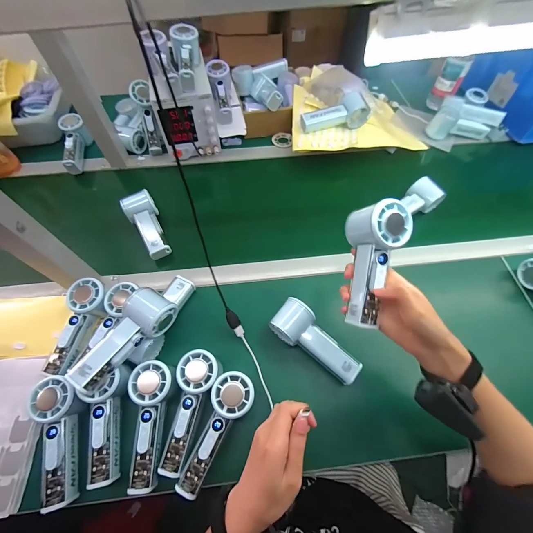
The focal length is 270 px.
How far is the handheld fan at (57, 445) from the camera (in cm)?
35.1
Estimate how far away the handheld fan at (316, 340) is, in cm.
41.5
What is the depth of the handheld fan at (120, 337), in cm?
36.9
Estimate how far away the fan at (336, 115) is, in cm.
62.4
